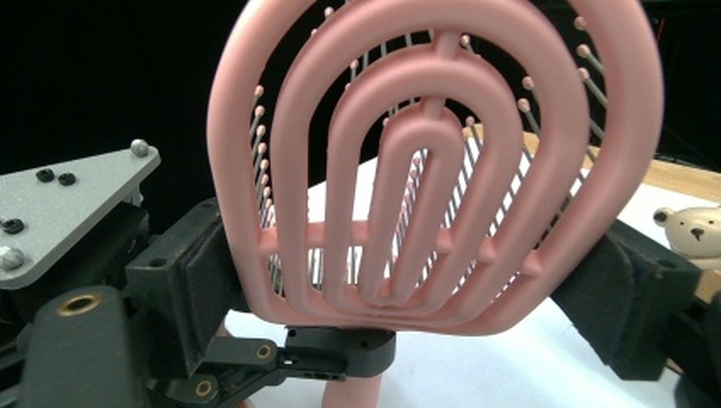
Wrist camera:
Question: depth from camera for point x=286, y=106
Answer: 0.063 m

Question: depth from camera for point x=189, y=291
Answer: 0.069 m

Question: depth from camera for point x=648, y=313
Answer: 0.067 m

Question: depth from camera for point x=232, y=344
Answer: 0.133 m

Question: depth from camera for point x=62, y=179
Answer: 0.114 m

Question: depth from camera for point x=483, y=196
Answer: 0.071 m

